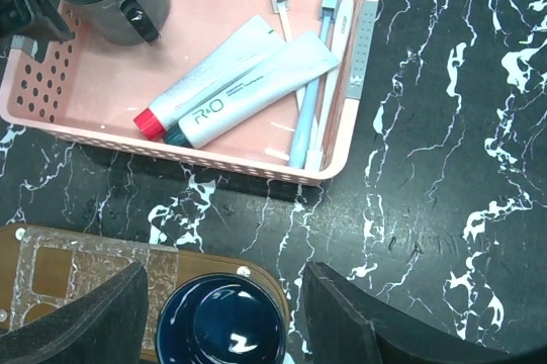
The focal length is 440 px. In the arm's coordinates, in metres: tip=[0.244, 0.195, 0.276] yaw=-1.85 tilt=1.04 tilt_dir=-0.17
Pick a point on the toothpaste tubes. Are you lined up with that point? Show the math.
Toothpaste tubes: pixel (248, 80)
Going straight down, the gripper lands at: (267, 275)
Gap right in the picture ≈ -0.013 m
Gap up in the picture ≈ 0.177 m
Picture right, in the arm's axes = (cos(yaw), sin(yaw)) = (cos(-1.85), sin(-1.85)) = (-0.276, -0.961)
Picture up, in the arm's axes = (-sin(yaw), cos(yaw)) = (0.961, -0.276)
Move = gap right × picture right + gap up × picture up = -0.013 × (-0.276, -0.961) + 0.177 × (0.961, -0.276) = (0.174, -0.036) m
New position = tip + move = (0.244, 0.195) + (0.174, -0.036) = (0.418, 0.159) m
Length of the move = √(0.174² + (-0.036)²) = 0.178 m
Lined up (within 0.02 m)? 0.178 ≥ 0.02, so no
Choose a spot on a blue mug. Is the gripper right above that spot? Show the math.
Blue mug: pixel (222, 343)
Going straight down, the gripper lands at: (267, 275)
Gap right in the picture ≈ -0.037 m
Gap up in the picture ≈ -0.053 m
Picture right, in the arm's axes = (cos(yaw), sin(yaw)) = (cos(-1.85), sin(-1.85)) = (-0.276, -0.961)
Picture up, in the arm's axes = (-sin(yaw), cos(yaw)) = (0.961, -0.276)
Move = gap right × picture right + gap up × picture up = -0.037 × (-0.276, -0.961) + (-0.053) × (0.961, -0.276) = (-0.041, 0.050) m
New position = tip + move = (0.244, 0.195) + (-0.041, 0.050) = (0.203, 0.245) m
Length of the move = √((-0.041)² + 0.050²) = 0.065 m
Lined up (within 0.02 m)? 0.065 ≥ 0.02, so no
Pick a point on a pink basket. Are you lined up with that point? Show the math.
Pink basket: pixel (206, 154)
Going straight down, the gripper lands at: (267, 275)
Gap right in the picture ≈ -0.040 m
Gap up in the picture ≈ 0.093 m
Picture right, in the arm's axes = (cos(yaw), sin(yaw)) = (cos(-1.85), sin(-1.85)) = (-0.276, -0.961)
Picture up, in the arm's axes = (-sin(yaw), cos(yaw)) = (0.961, -0.276)
Move = gap right × picture right + gap up × picture up = -0.040 × (-0.276, -0.961) + 0.093 × (0.961, -0.276) = (0.100, 0.013) m
New position = tip + move = (0.244, 0.195) + (0.100, 0.013) = (0.344, 0.208) m
Length of the move = √(0.100² + 0.013²) = 0.101 m
Lined up (within 0.02 m)? 0.101 ≥ 0.02, so no
